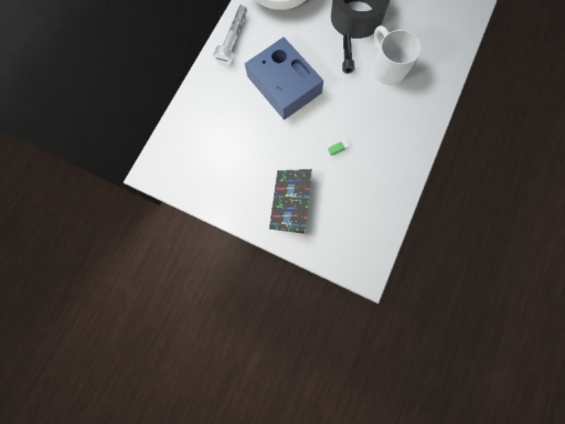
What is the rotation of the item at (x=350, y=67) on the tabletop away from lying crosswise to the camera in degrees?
90 deg
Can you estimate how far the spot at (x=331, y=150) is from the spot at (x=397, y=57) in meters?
0.242 meters
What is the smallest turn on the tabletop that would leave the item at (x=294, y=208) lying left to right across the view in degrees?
83 deg
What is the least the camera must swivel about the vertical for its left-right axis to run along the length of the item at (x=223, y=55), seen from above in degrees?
72 deg
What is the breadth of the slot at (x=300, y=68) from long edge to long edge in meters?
0.021 meters
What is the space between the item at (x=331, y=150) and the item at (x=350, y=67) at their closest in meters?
0.145 meters
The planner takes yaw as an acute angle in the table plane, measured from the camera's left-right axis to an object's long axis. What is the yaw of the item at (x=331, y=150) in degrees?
26 deg
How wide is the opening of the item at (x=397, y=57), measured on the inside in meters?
0.067 meters
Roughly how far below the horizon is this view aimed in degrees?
78 deg
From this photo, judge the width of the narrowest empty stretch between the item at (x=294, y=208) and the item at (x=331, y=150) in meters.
0.051 meters
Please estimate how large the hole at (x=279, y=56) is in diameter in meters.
0.030 meters
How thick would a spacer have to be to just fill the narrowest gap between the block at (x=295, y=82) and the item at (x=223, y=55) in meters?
0.038 meters
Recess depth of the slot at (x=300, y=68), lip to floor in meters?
0.011 meters
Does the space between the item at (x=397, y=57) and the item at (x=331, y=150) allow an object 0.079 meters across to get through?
Yes
